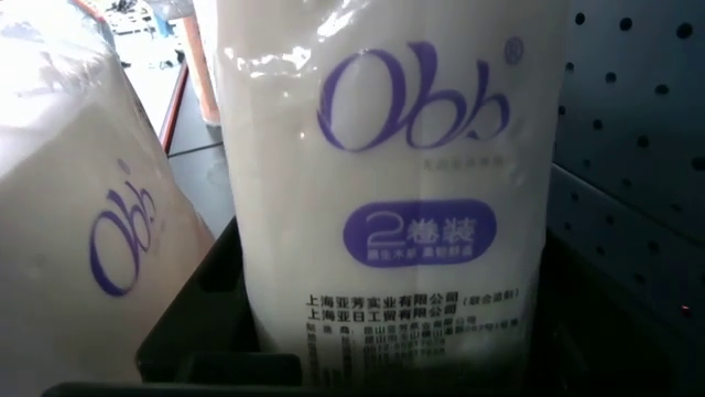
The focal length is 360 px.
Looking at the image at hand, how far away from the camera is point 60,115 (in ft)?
0.31

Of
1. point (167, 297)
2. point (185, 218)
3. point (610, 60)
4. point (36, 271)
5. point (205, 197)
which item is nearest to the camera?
point (36, 271)

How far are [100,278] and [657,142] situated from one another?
0.24m

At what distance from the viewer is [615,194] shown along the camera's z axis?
204 millimetres

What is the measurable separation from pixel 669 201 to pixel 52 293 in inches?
9.63

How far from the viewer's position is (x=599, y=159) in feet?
0.69

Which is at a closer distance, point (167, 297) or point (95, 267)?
point (95, 267)

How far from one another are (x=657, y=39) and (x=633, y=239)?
0.10m

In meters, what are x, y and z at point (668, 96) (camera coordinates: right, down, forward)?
(0.151, -0.048, 0.171)

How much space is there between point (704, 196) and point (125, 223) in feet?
0.77

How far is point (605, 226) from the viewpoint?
0.21 meters

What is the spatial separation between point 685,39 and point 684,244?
0.10 metres

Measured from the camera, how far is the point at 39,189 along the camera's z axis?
0.253ft

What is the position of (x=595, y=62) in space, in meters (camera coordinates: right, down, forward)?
(0.136, -0.075, 0.200)

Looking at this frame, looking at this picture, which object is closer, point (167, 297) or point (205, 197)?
point (167, 297)

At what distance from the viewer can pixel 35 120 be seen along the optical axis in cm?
8.8

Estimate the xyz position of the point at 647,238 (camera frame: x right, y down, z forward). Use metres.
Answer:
(0.160, 0.022, 0.193)

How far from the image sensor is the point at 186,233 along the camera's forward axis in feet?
0.47

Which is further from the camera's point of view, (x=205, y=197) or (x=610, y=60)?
(x=205, y=197)

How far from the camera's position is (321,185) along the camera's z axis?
6.8 cm

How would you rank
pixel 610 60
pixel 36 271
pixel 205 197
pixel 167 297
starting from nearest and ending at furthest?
1. pixel 36 271
2. pixel 167 297
3. pixel 610 60
4. pixel 205 197

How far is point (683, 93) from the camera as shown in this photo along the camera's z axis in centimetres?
16.5

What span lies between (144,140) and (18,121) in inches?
2.22
